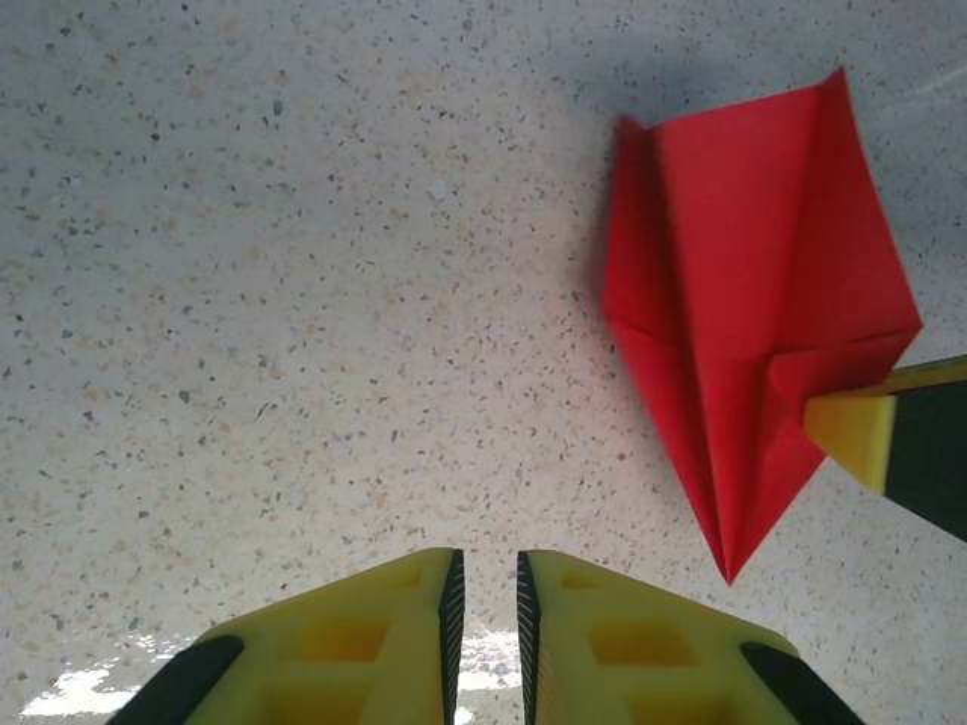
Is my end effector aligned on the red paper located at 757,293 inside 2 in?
no
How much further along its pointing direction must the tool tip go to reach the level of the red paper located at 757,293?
16.1 cm
